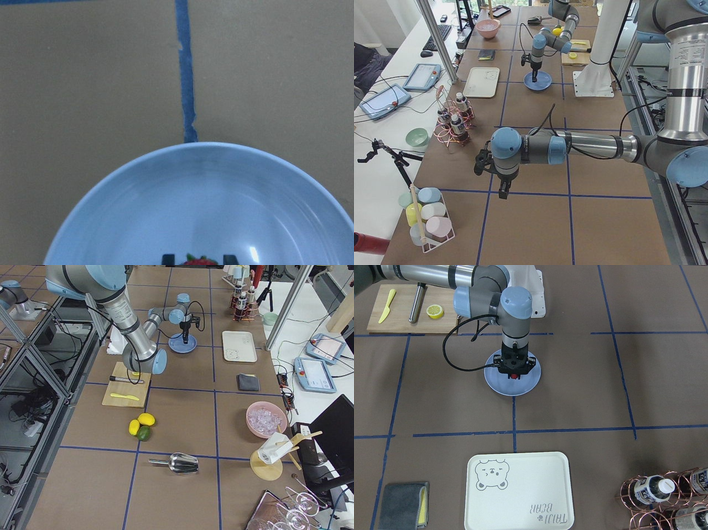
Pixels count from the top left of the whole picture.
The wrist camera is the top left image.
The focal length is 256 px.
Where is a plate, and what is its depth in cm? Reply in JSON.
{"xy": [205, 188], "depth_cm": 17.8}
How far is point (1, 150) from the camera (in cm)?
17.9
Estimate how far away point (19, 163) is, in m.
0.179
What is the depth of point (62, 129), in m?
0.182
